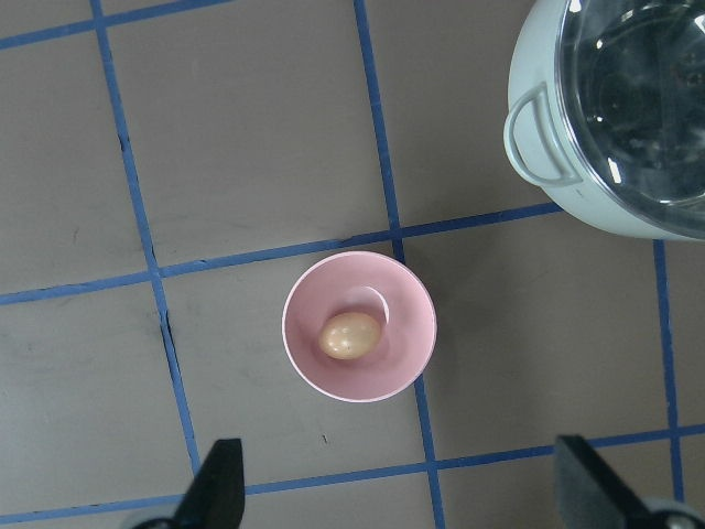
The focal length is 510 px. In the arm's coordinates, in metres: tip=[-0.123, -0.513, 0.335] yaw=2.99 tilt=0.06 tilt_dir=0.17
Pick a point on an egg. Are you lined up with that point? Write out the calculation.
Egg: at (350, 335)
Spot straight below the gripper: (389, 285)
Error right in the image ≈ -0.035 m
Error up in the image ≈ -0.043 m
Image right, in the arm's axes = (cos(yaw), sin(yaw)) = (cos(2.99), sin(2.99)) = (-0.989, 0.151)
Image up, in the arm's axes = (-sin(yaw), cos(yaw)) = (-0.151, -0.989)
Move = error right × image right + error up × image up = -0.035 × (-0.989, 0.151) + (-0.043) × (-0.151, -0.989) = (0.041, 0.037) m
Goal = tip + move = (-0.123, -0.513) + (0.041, 0.037) = (-0.082, -0.476) m
Length of the move = √(0.041² + 0.037²) = 0.055 m
Lined up (within 0.02 m)? 0.055 ≥ 0.02, so no
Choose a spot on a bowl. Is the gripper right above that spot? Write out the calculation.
Bowl: at (401, 358)
Spot straight below the gripper: (389, 285)
Error right in the image ≈ 0.011 m
Error up in the image ≈ -0.067 m
Image right, in the arm's axes = (cos(yaw), sin(yaw)) = (cos(2.99), sin(2.99)) = (-0.989, 0.151)
Image up, in the arm's axes = (-sin(yaw), cos(yaw)) = (-0.151, -0.989)
Move = error right × image right + error up × image up = 0.011 × (-0.989, 0.151) + (-0.067) × (-0.151, -0.989) = (-0.001, 0.068) m
Goal = tip + move = (-0.123, -0.513) + (-0.001, 0.068) = (-0.124, -0.445) m
Length of the move = √((-0.001)² + 0.068²) = 0.068 m
Lined up (within 0.02 m)? 0.068 ≥ 0.02, so no
